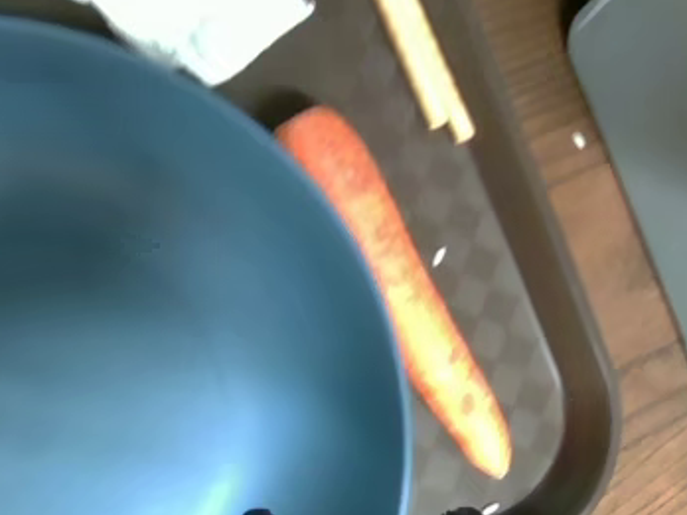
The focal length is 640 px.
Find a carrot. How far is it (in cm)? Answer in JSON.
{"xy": [320, 139], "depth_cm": 19.0}
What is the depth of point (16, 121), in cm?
16.8
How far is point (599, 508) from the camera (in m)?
0.247
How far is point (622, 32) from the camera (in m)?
0.231
